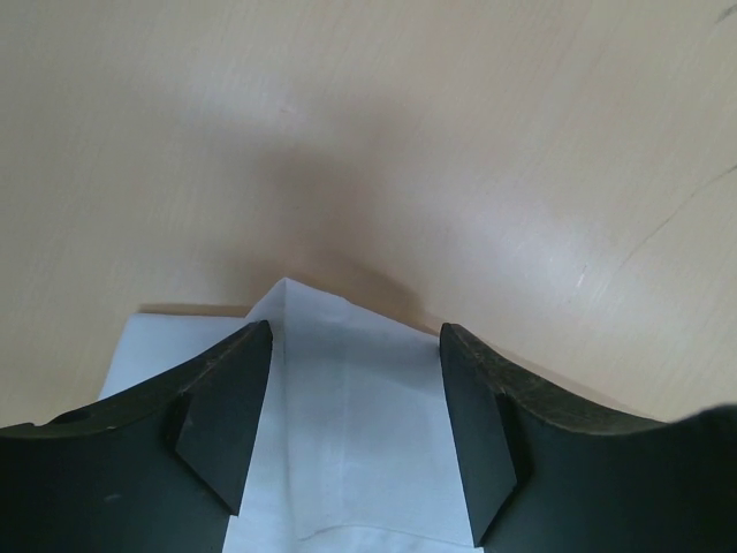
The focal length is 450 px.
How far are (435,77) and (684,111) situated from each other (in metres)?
0.089

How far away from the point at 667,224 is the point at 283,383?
152mm

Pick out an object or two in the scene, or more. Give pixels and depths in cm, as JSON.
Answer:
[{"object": "shirt", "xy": [346, 461], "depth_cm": 16.8}]

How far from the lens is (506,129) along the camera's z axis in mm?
151

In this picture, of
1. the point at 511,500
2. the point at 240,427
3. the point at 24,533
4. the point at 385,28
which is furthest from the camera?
the point at 385,28

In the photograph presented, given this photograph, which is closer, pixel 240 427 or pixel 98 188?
pixel 240 427

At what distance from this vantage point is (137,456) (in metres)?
0.067

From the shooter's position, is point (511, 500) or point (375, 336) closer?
point (511, 500)

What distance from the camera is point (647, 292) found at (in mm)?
170

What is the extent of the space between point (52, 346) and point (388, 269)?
0.390 feet

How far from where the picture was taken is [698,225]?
0.166 meters

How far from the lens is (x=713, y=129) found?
0.158 meters

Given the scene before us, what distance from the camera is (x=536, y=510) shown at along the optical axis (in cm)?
6.7

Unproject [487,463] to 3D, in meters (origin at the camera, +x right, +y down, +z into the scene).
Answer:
(0.024, 0.038, 0.094)

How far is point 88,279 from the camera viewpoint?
0.149 m

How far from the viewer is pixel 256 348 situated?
5.22 inches

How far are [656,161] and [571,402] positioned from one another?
12.0cm

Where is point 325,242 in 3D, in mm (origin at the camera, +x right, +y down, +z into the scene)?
(-16, -14, 154)
